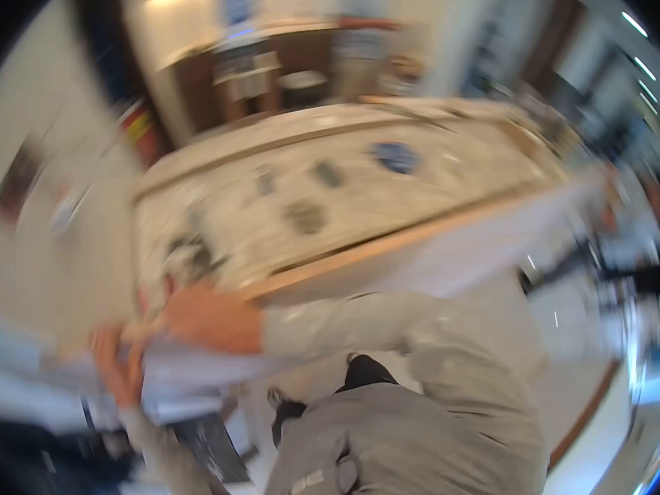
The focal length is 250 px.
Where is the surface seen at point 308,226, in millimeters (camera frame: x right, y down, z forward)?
(-64, -61, 733)

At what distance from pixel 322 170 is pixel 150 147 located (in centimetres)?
132.8

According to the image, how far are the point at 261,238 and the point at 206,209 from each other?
8.84 inches

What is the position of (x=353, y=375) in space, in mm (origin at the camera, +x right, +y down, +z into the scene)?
(95, 531, 952)

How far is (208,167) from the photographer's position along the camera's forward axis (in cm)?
79.8

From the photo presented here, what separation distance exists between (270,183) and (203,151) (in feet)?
1.091

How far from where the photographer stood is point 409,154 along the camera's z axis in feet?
2.881

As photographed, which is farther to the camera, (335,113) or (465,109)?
(465,109)

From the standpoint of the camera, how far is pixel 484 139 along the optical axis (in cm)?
97.7

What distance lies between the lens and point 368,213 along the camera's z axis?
76.5 cm

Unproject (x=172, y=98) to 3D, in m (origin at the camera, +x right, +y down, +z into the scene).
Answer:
(-1.185, -1.134, 1.377)

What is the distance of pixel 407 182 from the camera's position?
834 mm

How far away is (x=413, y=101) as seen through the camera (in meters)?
0.999

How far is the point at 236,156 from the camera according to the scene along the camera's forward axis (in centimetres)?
82.0

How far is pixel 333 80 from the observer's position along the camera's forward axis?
1.608 metres

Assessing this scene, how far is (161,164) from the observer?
2.628ft

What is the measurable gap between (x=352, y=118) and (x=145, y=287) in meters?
0.948

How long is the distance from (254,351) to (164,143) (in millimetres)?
1881

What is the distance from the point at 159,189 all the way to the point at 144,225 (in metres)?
0.143
